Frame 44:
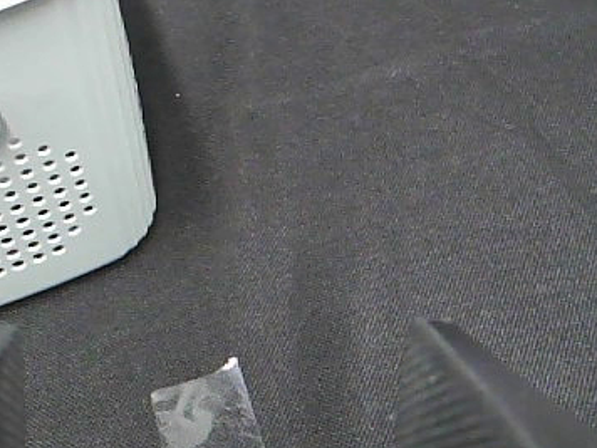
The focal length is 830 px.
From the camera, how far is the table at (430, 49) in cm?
53.0 cm
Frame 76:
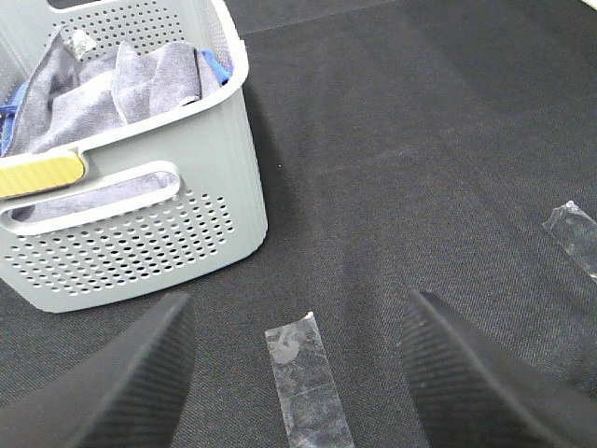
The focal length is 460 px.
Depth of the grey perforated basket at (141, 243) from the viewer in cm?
37.2 cm
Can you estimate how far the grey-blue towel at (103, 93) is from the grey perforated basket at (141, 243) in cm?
19.3 cm
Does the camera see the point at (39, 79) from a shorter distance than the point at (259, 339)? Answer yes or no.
no
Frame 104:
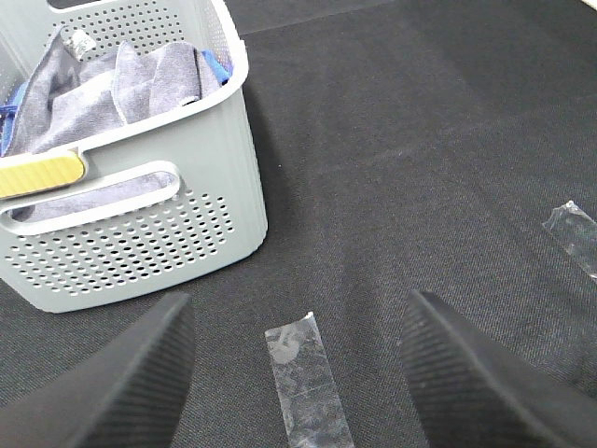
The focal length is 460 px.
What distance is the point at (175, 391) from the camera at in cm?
10.3 cm
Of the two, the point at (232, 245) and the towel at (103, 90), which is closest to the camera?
the point at (232, 245)
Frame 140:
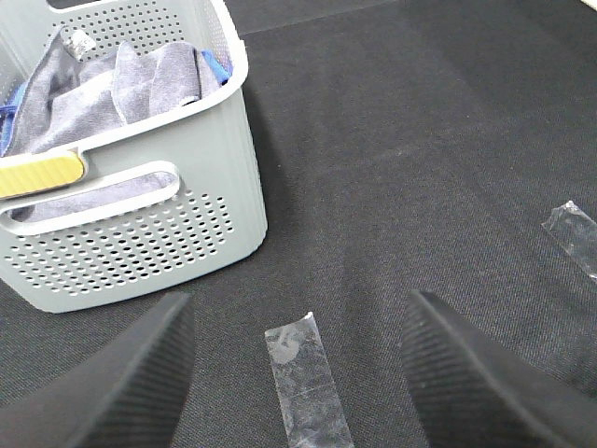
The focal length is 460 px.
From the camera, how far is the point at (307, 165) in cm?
51.7 cm
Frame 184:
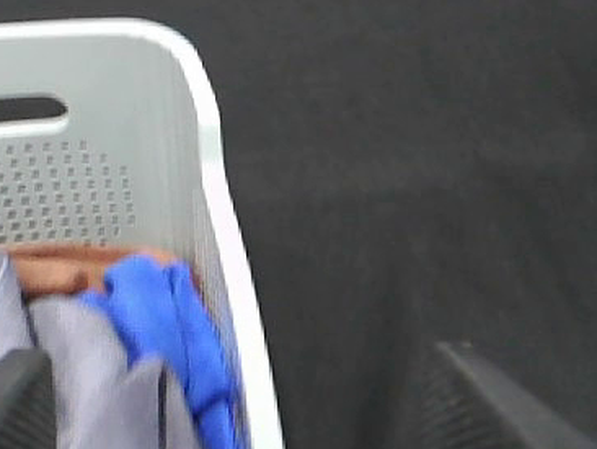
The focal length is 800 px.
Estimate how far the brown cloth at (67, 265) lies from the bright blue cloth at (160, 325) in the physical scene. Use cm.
9.4 cm
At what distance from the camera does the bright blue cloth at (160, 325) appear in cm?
39.7 cm
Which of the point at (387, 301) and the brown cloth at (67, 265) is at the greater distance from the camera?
the point at (387, 301)
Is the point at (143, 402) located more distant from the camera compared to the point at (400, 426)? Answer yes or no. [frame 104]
no
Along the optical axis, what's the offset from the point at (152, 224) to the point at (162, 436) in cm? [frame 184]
-11.1 cm
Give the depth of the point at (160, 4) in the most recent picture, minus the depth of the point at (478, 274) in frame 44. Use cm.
28.5 cm
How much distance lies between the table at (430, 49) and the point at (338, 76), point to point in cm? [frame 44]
6.2 cm
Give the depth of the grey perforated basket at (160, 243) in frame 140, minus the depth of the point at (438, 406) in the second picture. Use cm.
28.2 cm
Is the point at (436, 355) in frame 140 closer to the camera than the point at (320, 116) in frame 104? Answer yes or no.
yes
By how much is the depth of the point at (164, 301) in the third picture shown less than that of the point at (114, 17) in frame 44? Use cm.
22.3 cm
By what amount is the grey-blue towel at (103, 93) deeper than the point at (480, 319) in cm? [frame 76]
9.7 cm
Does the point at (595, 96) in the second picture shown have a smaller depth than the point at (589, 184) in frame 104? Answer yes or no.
no
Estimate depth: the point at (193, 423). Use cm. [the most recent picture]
36.8 cm
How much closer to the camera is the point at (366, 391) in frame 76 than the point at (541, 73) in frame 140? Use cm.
22.6 cm
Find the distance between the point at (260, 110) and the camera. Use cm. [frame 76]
59.1 cm
